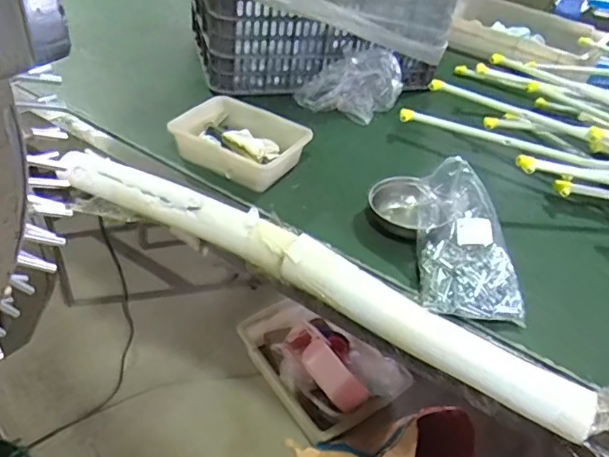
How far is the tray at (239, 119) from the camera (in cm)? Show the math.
Edge pixels: (180, 114), (294, 167)
Real size ≈ 24.2 cm
Apparent size = sqrt((294 - 180)^2 + (167 - 114)^2) = 126 px
Focal length ≈ 530 px
Depth = focal length * real size / apparent size = 530 * 24.2 / 126 = 101.8 cm
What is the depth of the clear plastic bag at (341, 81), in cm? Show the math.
Edge pixels: (312, 111), (395, 55)
Real size ≈ 23.3 cm
Apparent size = sqrt((395 - 312)^2 + (111 - 55)^2) = 100 px
Depth = focal length * real size / apparent size = 530 * 23.3 / 100 = 123.5 cm
